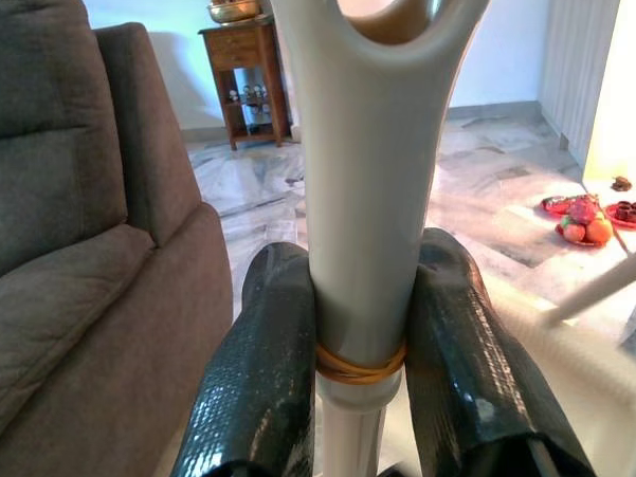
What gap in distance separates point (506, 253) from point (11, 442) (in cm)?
136.9

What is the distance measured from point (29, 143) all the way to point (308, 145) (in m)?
0.857

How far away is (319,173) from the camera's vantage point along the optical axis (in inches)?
2.74

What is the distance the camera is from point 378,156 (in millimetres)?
63

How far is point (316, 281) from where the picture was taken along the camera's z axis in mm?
82

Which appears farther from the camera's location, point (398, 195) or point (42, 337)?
point (42, 337)

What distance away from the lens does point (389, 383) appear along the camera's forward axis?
94 mm

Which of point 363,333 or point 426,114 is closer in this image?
point 426,114

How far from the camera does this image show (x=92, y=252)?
74.9cm

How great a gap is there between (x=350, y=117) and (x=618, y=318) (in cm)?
134.1

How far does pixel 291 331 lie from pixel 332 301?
14mm

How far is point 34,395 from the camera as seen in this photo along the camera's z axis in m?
0.544

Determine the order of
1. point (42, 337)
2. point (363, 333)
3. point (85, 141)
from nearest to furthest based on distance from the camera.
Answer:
1. point (363, 333)
2. point (42, 337)
3. point (85, 141)

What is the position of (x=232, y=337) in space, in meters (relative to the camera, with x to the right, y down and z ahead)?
(-0.014, 0.016, 0.071)

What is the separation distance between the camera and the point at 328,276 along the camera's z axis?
0.079 m

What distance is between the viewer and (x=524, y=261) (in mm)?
1384

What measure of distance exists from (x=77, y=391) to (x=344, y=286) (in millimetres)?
656

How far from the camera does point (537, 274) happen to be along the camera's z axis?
132.3 centimetres

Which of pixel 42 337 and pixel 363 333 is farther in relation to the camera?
pixel 42 337

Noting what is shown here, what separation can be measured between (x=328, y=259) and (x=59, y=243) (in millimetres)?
825

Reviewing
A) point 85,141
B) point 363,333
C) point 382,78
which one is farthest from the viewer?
point 85,141

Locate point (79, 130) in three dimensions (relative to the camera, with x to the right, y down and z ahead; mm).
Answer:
(-407, -185, 748)

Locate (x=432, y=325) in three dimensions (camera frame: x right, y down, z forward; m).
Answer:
(0.019, 0.014, 0.071)
